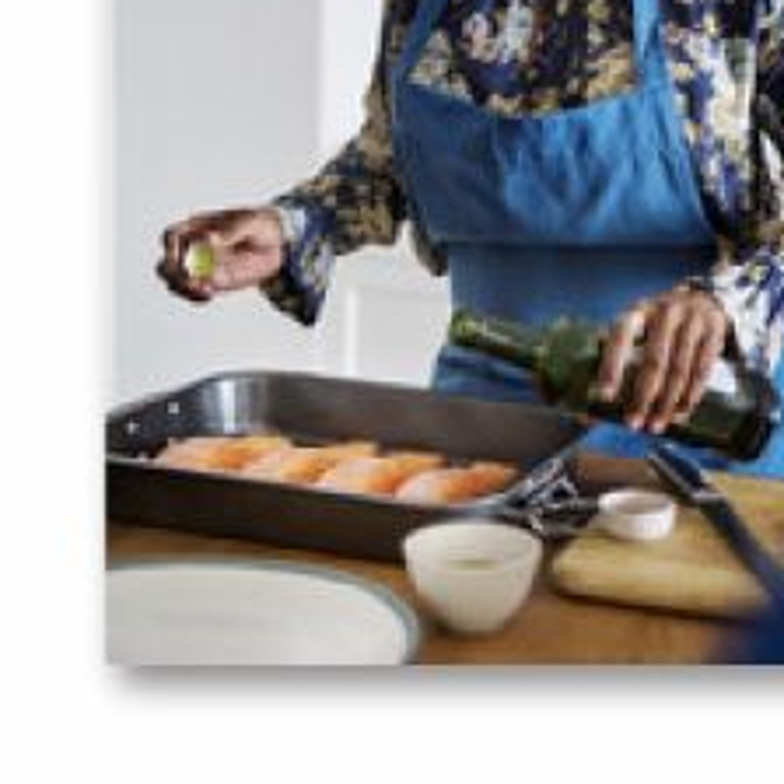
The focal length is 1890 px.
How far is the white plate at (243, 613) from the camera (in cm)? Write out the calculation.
Edge pixels: (104, 615), (415, 615)
Actual span: about 26.4 cm
Span in the image = 415 - 104 = 311 px
Depth = focal length * actual span / span in the image = 1890 * 26.4 / 311 = 160.4 cm
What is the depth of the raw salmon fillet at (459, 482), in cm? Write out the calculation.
Edge pixels: (396, 490), (508, 482)
Actual span: about 9.3 cm
Span in the image = sqrt((508 - 396)^2 + (490 - 482)^2) = 112 px
Depth = focal length * actual span / span in the image = 1890 * 9.3 / 112 = 156.9 cm
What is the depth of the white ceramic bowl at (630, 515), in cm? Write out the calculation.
Edge pixels: (596, 509), (676, 521)
Actual span: about 6.5 cm
Span in the image = sqrt((676 - 596)^2 + (521 - 509)^2) = 81 px
Depth = focal length * actual span / span in the image = 1890 * 6.5 / 81 = 151.7 cm
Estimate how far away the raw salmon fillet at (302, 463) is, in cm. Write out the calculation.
Edge pixels: (251, 457), (376, 455)
Actual span: about 10.5 cm
Span in the image = sqrt((376 - 251)^2 + (457 - 455)^2) = 125 px
Depth = focal length * actual span / span in the image = 1890 * 10.5 / 125 = 158.8 cm
